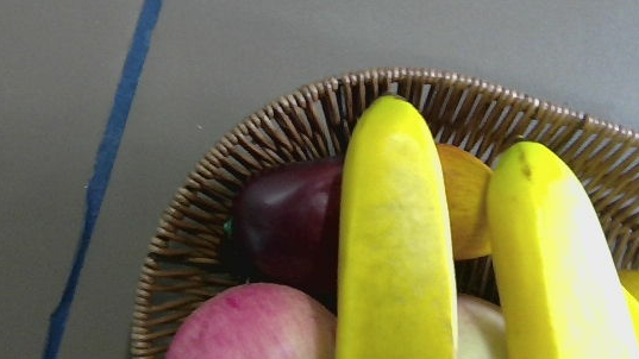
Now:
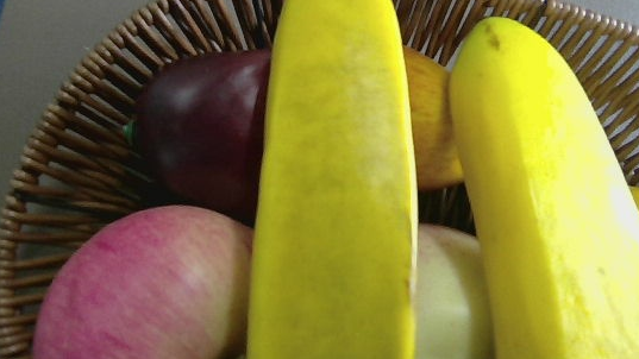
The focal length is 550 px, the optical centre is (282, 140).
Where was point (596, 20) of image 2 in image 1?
[627, 135]
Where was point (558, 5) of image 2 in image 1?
[594, 121]
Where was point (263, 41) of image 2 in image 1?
[342, 134]
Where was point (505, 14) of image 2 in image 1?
[546, 129]
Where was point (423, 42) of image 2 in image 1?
[475, 141]
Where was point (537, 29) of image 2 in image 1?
[573, 140]
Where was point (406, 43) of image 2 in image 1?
[463, 139]
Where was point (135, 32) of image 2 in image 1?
[246, 133]
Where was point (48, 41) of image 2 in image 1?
[169, 119]
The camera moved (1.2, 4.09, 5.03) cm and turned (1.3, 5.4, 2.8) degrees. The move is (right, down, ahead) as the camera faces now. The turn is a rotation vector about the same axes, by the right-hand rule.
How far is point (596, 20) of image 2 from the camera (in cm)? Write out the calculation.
Match in image 1: (627, 135)
Lens distortion: small
Corrected for the turn = (627, 135) rotated by (-1.3, -5.4, -2.8) degrees = (558, 133)
Disparity in y = 133 - 20 = 113 px
Pixels from centre = 133 - 140 = -7 px
Depth = (focal length * move down - pixels from centre * move ahead) / disparity = (550 * 4.09 - (-7) * 5.03) / 113 = (2249.5 - (-35.21)) / 113 = 2284.71 / 113 = 20.2 cm
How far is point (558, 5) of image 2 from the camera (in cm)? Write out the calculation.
Match in image 1: (594, 121)
Lens distortion: small
Corrected for the turn = (594, 121) rotated by (-1.3, -5.4, -2.8) degrees = (528, 121)
Disparity in y = 121 - 5 = 116 px
Pixels from centre = 121 - 140 = -19 px
Depth = (focal length * move down - pixels from centre * move ahead) / disparity = (550 * 4.09 - (-19) * 5.03) / 116 = (2249.5 - (-95.57)) / 116 = 2345.07 / 116 = 20.2 cm
